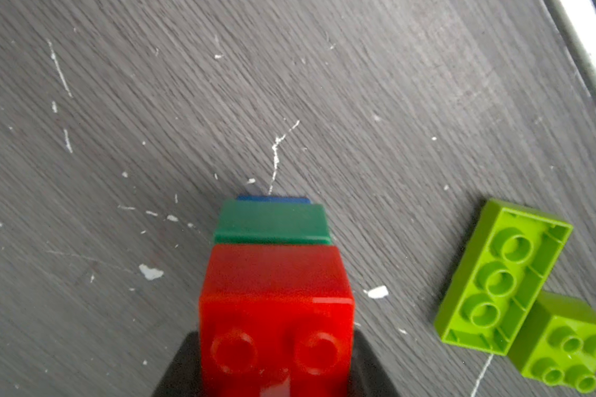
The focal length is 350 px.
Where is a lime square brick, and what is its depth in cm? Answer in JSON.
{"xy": [566, 339], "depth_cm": 14.8}
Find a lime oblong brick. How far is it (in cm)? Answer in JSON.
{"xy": [517, 240], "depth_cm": 15.3}
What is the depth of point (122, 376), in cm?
18.0
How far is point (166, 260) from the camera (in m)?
0.16
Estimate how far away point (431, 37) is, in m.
0.14
